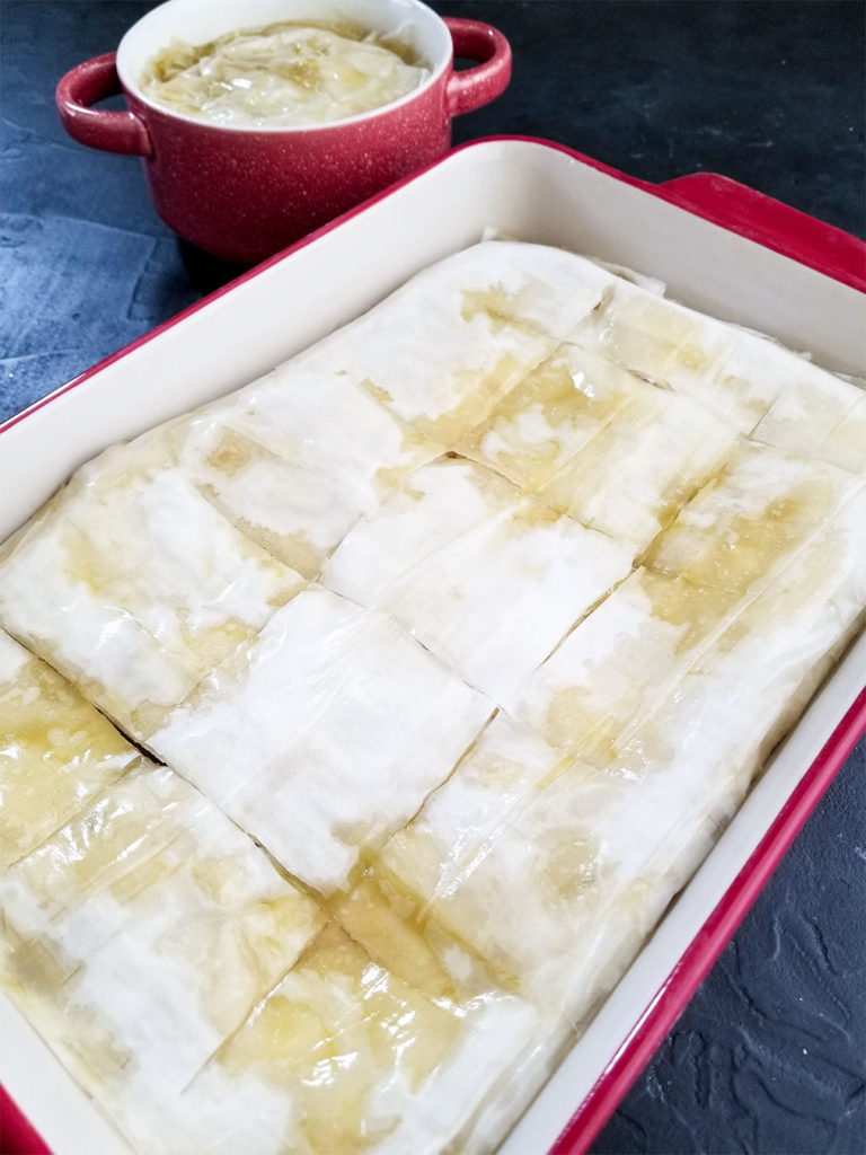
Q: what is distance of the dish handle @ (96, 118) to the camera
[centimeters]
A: 54.2
